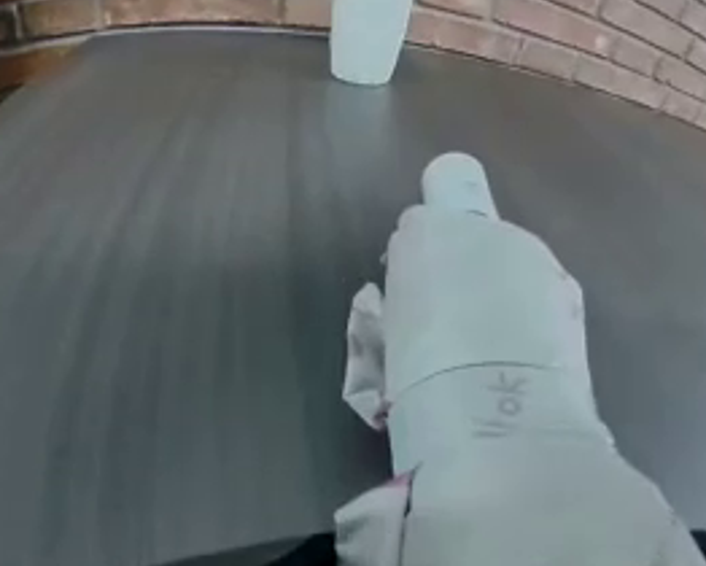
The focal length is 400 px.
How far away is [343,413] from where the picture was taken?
135 mm

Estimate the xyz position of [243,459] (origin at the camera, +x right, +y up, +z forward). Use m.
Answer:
(-0.035, -0.052, 0.123)

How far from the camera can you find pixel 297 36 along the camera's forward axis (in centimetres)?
54.4

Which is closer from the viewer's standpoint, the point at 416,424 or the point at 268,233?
the point at 416,424

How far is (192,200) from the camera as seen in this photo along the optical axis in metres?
0.23

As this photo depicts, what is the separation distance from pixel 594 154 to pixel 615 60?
16.91 inches

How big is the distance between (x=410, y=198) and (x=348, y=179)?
0.04 meters

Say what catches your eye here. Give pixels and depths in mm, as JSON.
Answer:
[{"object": "folded umbrella", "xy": [494, 456], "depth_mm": 82}]

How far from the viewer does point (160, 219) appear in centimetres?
21.3

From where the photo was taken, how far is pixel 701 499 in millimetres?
99

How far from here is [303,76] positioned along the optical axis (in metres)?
0.40

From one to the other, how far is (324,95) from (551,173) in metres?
0.21

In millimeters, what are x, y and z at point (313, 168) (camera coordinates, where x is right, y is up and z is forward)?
(-25, 69, 260)

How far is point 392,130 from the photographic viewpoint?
319 millimetres

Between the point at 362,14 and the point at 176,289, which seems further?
the point at 362,14

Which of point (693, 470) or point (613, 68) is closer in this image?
point (693, 470)

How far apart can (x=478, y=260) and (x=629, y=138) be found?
476 mm

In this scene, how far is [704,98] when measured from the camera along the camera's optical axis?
636 millimetres
